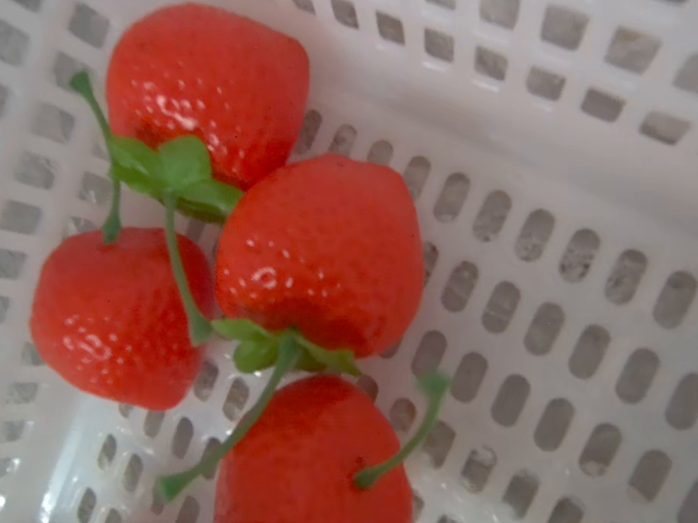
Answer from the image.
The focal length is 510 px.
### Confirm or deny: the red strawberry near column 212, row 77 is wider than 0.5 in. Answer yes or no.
yes

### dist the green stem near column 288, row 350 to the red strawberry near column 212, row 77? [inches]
2.0 in

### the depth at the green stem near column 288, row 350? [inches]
3.7 in

